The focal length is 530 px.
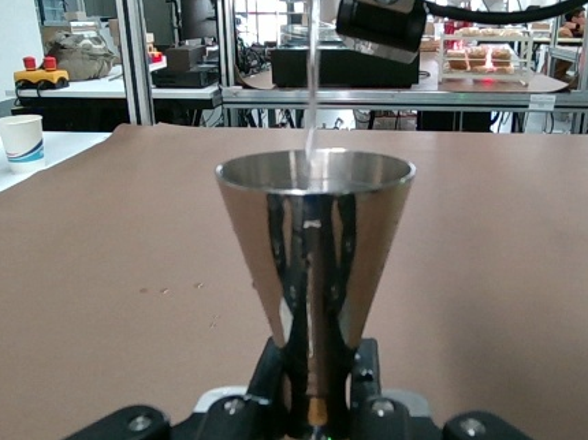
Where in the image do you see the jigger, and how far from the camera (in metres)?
[315, 242], 0.103 metres

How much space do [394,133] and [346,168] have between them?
988 millimetres

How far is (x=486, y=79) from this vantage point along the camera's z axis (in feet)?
5.927

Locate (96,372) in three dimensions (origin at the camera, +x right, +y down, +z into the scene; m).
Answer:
(-0.140, 0.109, 0.404)

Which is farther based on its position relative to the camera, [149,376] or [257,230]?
[149,376]

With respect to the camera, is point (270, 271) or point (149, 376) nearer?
point (270, 271)

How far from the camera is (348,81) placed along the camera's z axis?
5.587ft

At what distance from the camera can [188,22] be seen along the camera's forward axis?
196.4cm

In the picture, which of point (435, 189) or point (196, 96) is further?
point (196, 96)

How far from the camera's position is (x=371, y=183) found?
0.130 m

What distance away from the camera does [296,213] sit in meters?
0.101

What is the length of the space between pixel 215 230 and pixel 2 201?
32.6 cm

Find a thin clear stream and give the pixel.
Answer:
(311, 29)

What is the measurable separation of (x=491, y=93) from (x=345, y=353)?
168.2 centimetres

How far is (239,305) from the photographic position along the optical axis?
1.573ft

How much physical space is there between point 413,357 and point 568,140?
2.637 ft

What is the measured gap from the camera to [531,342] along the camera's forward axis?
40.5 cm

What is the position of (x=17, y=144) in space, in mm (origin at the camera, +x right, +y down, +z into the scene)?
(-451, -126, 914)

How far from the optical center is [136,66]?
1.114 m
